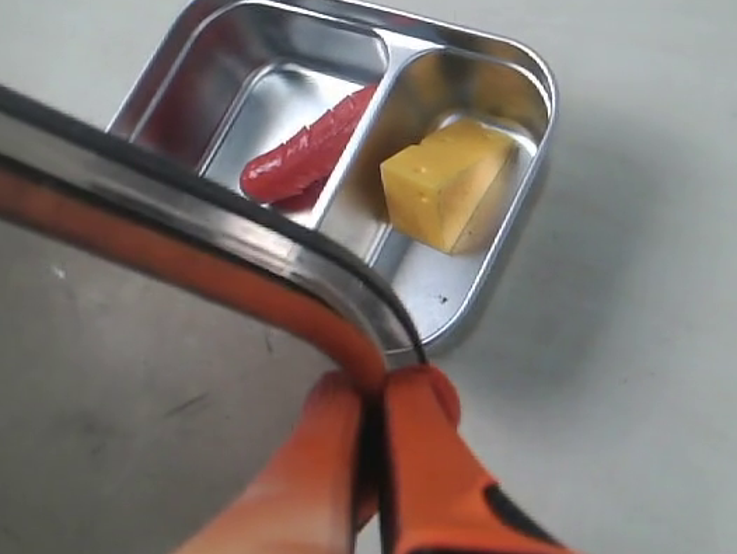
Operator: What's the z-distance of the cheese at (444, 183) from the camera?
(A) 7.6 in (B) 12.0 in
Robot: (B) 12.0 in
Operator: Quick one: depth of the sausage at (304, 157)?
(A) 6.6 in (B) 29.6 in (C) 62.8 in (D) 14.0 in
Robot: (D) 14.0 in
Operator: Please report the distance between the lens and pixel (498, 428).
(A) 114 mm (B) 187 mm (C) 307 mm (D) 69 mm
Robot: (C) 307 mm
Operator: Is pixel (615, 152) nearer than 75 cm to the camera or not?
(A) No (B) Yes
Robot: (B) Yes
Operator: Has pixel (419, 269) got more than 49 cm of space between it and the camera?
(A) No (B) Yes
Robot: (A) No
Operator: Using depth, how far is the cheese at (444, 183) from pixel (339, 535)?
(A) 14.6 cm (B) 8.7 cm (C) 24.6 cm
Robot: (C) 24.6 cm
